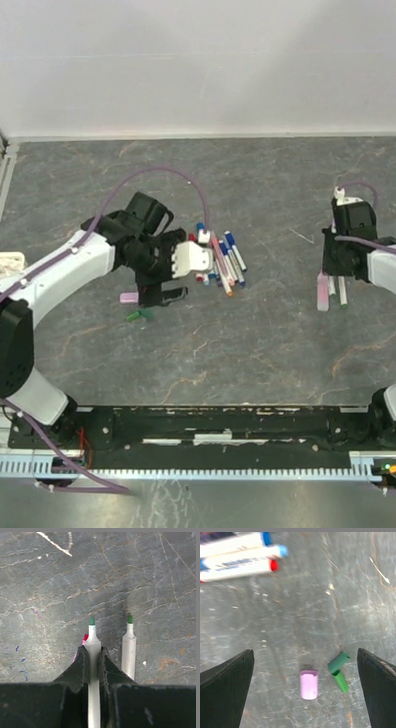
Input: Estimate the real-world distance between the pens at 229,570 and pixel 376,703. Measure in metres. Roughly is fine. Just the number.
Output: 0.19
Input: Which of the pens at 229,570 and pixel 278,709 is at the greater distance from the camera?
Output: pixel 278,709
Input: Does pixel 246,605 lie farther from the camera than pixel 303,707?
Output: no
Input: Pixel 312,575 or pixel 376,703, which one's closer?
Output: pixel 376,703
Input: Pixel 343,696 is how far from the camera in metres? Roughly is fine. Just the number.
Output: 0.25
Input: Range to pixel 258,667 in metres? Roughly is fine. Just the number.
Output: 0.25
